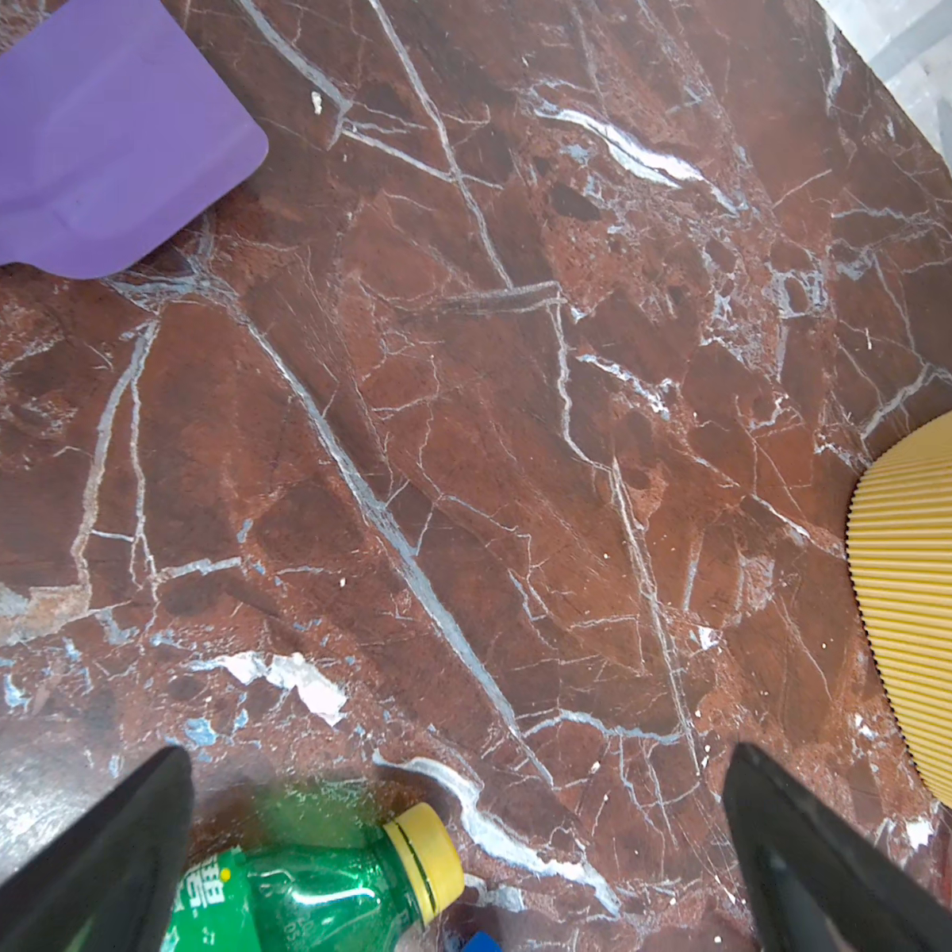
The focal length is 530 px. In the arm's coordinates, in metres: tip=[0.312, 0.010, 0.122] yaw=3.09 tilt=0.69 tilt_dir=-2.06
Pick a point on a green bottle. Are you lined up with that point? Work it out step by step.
Green bottle: pixel (325, 895)
Where the gripper would land if lowered straight down: (347, 666)
Error right in the image ≈ -0.008 m
Error up in the image ≈ -0.060 m
Image right, in the arm's axes = (cos(yaw), sin(yaw)) = (cos(3.09), sin(3.09)) = (-0.999, 0.052)
Image up, in the arm's axes = (-sin(yaw), cos(yaw)) = (-0.052, -0.999)
Move = error right × image right + error up × image up = -0.008 × (-0.999, 0.052) + (-0.060) × (-0.052, -0.999) = (0.011, 0.060) m
Target = tip + move = (0.312, 0.010) + (0.011, 0.060) = (0.323, 0.070) m
Distance to move = √(0.011² + 0.060²) = 0.061 m
Lined up (within 0.02 m)? 0.061 ≥ 0.02, so no
